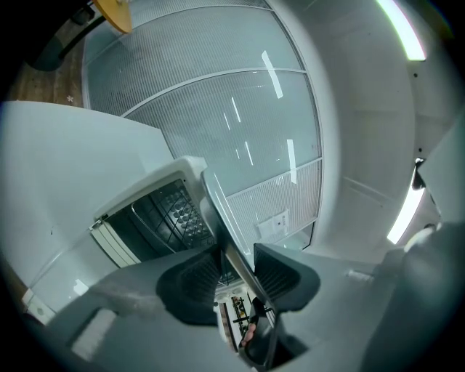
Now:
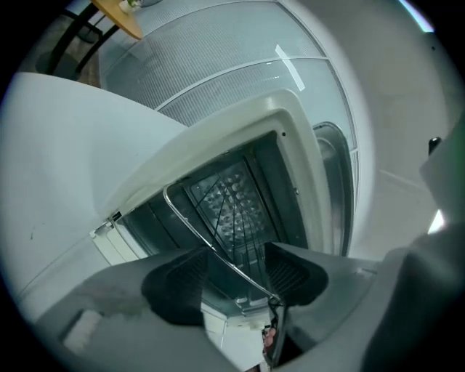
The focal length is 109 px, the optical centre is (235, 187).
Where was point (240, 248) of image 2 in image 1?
[197, 242]
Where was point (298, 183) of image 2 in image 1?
[195, 204]
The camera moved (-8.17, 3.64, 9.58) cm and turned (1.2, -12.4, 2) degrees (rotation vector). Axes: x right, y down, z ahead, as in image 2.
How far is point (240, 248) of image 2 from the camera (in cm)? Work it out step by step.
Same point in image 1: (197, 242)
Lens distortion: too large to triangulate
Depth ≈ 37.6 cm
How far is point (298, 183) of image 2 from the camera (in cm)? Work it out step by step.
Same point in image 1: (195, 204)
Lens distortion: too large to triangulate
Depth ≈ 8.8 cm
